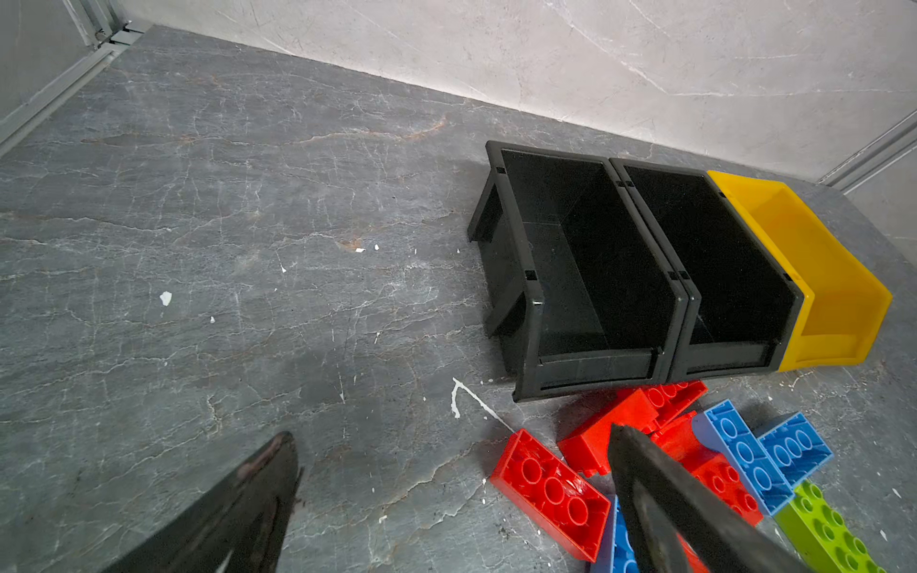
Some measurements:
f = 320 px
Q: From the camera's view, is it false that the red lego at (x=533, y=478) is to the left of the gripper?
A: yes
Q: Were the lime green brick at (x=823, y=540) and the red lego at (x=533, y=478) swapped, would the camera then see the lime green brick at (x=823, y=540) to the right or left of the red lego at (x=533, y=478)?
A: left
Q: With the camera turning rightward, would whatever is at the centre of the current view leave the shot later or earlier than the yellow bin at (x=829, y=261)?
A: earlier
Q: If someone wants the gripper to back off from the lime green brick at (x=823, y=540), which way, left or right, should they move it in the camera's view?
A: left
